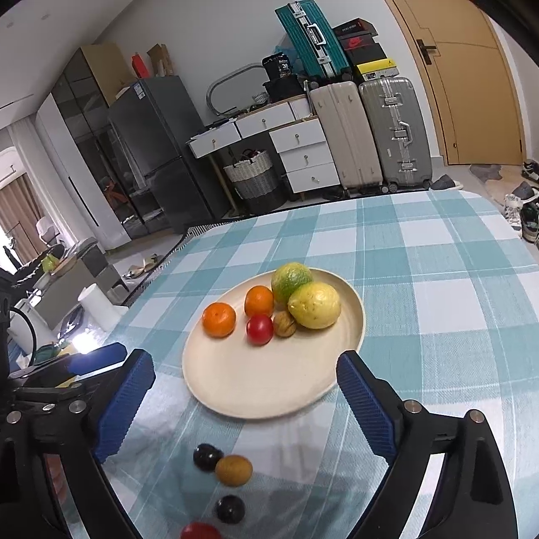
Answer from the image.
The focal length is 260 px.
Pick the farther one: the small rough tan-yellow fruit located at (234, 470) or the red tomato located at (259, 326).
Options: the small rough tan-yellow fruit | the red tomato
the red tomato
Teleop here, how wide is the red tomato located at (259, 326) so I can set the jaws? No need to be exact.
1 in.
